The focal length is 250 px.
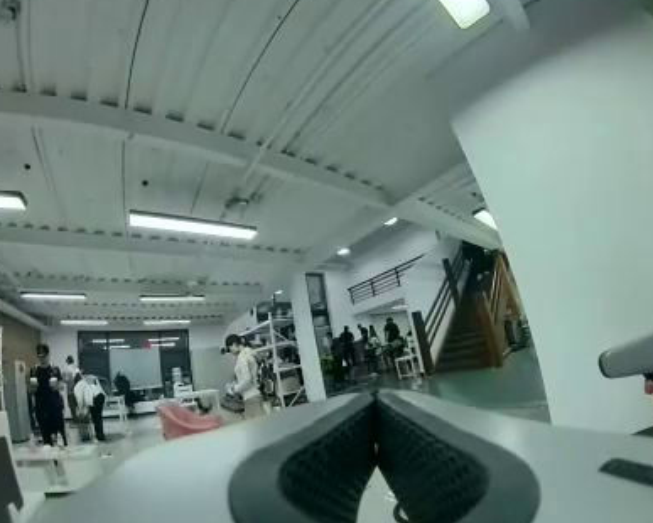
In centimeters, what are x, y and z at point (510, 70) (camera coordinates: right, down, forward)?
(103.9, -117.2, 105.8)

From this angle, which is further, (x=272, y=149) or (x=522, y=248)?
(x=272, y=149)

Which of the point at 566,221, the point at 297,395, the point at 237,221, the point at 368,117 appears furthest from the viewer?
the point at 297,395

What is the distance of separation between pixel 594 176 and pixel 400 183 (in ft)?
7.211

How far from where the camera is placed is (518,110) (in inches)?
40.83

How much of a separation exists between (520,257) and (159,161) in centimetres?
274.0

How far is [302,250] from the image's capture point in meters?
4.447

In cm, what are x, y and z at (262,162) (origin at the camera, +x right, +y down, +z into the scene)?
(-53.7, -80.5, 202.6)

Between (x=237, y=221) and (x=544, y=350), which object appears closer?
(x=544, y=350)

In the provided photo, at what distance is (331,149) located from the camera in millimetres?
2247

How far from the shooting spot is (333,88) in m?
1.639

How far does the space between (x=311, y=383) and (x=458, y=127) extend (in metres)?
4.109

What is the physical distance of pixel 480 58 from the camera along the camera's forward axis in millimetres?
1210

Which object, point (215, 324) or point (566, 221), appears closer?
point (566, 221)

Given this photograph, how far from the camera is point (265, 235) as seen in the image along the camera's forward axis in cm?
369.8

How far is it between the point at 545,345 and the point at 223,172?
275.0 cm

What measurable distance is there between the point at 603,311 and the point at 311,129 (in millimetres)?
2273

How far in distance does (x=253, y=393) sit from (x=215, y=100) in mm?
2807

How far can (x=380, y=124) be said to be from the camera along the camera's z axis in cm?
199.8

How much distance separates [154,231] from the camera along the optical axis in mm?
3053

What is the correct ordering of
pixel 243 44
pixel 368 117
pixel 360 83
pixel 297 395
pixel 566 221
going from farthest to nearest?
pixel 297 395, pixel 368 117, pixel 360 83, pixel 243 44, pixel 566 221

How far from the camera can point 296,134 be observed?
2018mm

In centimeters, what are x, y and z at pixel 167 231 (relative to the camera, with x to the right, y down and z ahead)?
(-206.2, -38.4, 311.9)
